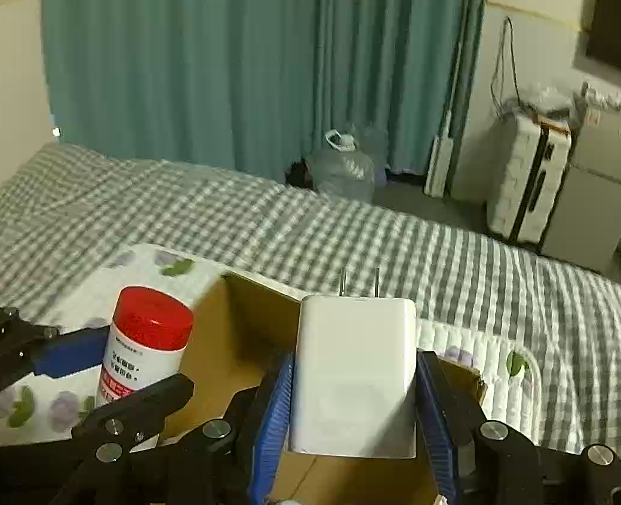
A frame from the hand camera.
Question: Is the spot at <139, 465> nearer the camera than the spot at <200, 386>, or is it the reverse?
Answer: the spot at <139, 465>

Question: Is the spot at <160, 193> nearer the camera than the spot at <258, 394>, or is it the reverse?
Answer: the spot at <258, 394>

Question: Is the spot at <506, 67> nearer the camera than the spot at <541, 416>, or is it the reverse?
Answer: the spot at <541, 416>

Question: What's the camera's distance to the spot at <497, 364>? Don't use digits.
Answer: thirteen inches

